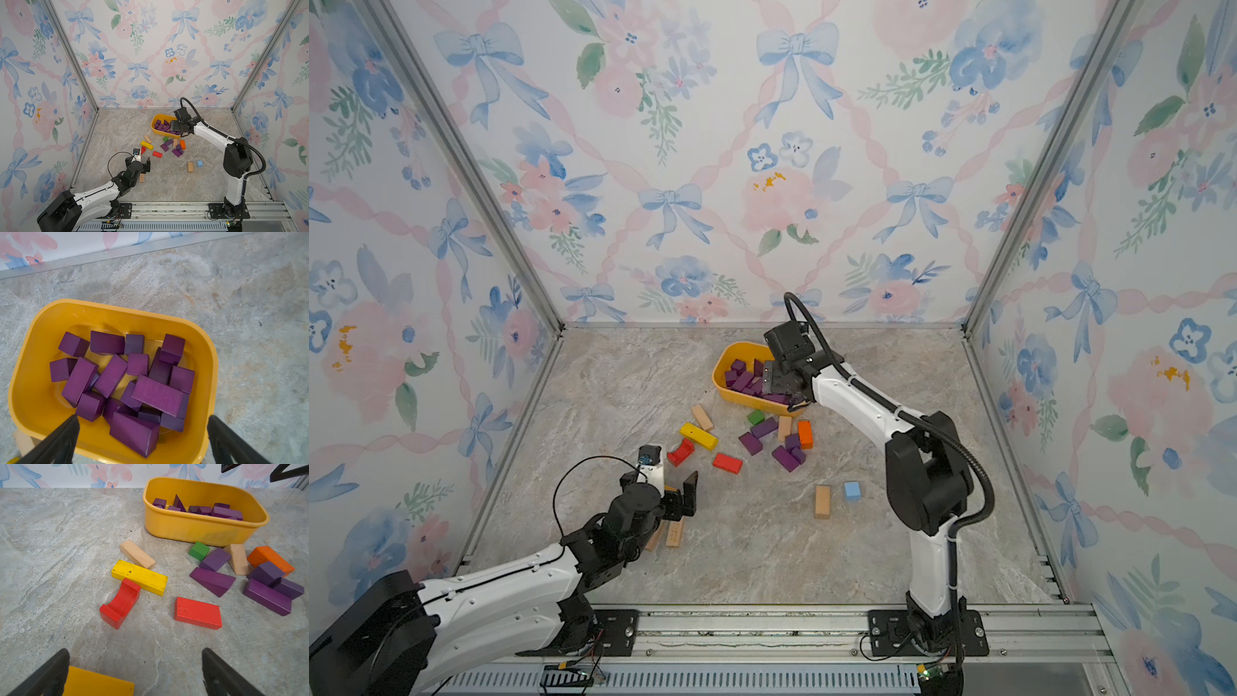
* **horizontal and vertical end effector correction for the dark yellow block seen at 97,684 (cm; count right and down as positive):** [-3.9, 6.8]
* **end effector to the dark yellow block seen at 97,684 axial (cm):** 1.6
